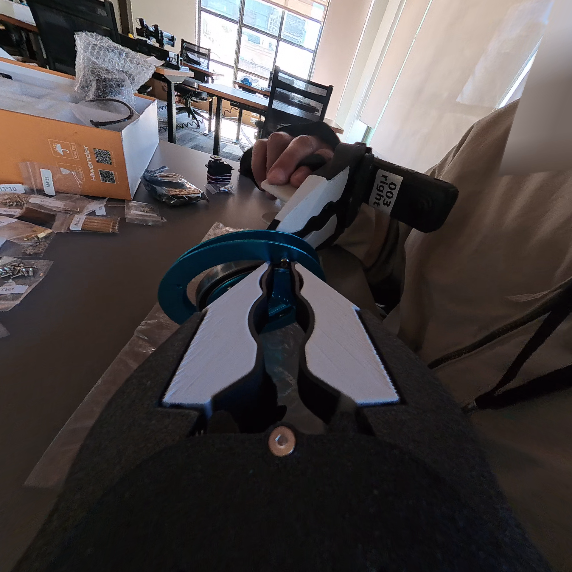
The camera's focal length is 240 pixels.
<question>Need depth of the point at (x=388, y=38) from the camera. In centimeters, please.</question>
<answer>375.8cm.</answer>
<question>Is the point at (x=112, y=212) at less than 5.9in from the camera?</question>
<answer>Nope.</answer>
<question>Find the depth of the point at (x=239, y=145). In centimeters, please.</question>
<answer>360.6cm.</answer>
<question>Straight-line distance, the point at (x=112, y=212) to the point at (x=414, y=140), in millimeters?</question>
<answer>3522mm.</answer>
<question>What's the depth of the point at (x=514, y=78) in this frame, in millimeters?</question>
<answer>1834mm.</answer>
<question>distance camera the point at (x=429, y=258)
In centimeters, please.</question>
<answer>29.3cm.</answer>
